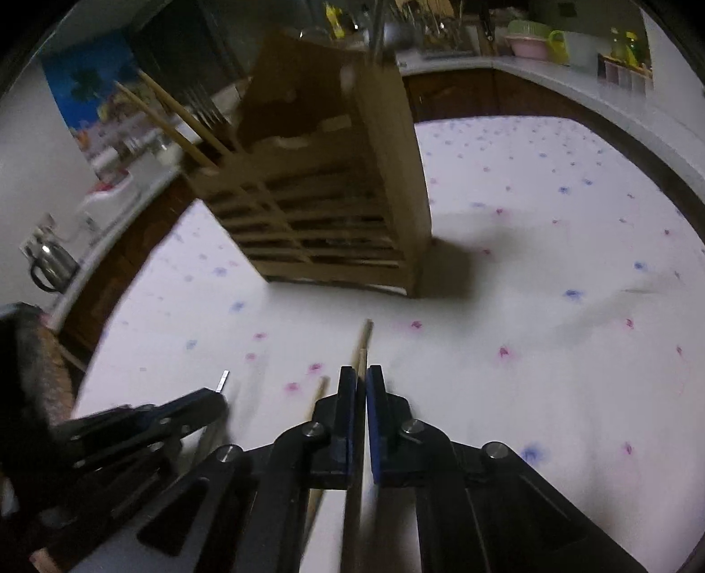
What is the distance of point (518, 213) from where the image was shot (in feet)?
0.641

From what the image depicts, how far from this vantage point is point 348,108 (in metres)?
0.096

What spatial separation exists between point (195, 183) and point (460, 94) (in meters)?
1.119

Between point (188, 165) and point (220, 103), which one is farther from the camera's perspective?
point (220, 103)

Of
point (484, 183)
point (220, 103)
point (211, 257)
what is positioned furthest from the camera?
point (220, 103)

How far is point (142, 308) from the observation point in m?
0.309

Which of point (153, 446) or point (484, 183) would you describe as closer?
point (153, 446)

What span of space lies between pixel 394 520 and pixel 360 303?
137 mm

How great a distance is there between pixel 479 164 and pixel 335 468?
0.309 meters

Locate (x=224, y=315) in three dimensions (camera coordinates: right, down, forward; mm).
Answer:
(-116, 25, 232)

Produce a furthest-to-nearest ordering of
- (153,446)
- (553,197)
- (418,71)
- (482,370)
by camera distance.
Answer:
(418,71) > (553,197) > (482,370) > (153,446)

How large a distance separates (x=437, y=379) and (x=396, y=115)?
14.1cm

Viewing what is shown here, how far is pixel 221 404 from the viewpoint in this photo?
157 mm

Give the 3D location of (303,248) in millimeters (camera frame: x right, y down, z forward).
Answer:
(-33, -26, 184)

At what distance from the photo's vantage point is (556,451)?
87 mm

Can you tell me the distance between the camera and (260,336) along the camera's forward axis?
200mm

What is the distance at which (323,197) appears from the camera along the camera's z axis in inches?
5.59

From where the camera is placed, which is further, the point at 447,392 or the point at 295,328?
the point at 295,328

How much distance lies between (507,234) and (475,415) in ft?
0.447

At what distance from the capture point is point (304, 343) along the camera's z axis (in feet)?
0.599

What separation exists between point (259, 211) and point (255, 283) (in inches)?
3.74

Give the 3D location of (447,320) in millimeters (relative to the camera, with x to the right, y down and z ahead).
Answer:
(57, 20, 158)

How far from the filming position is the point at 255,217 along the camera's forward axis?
17.6 centimetres
